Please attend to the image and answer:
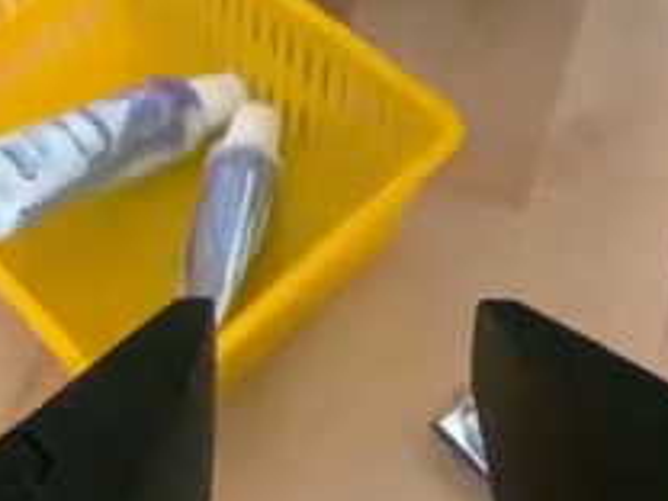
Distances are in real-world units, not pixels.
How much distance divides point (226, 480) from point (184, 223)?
3.07 inches

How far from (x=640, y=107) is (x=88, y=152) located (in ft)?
0.564

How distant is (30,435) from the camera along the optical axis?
0.245ft

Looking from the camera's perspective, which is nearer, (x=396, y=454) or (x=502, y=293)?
(x=396, y=454)

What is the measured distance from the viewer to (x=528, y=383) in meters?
0.091

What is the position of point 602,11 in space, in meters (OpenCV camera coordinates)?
(0.089, -0.081, 0.351)

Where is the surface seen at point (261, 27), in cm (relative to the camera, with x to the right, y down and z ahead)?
(-2.1, -6.5, 29.6)

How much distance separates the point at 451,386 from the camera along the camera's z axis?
0.940 ft

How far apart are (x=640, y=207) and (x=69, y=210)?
0.559 ft

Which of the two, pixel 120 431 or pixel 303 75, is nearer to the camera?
pixel 120 431

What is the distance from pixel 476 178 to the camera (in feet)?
1.047

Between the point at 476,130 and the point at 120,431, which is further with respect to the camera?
the point at 476,130

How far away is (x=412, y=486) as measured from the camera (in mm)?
274

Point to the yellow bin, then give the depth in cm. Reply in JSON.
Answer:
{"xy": [24, 36], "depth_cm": 32.1}

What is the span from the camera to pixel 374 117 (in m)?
0.281

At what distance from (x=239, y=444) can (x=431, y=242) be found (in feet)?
0.267

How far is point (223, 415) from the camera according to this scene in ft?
0.929

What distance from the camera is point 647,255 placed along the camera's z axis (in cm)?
30.6
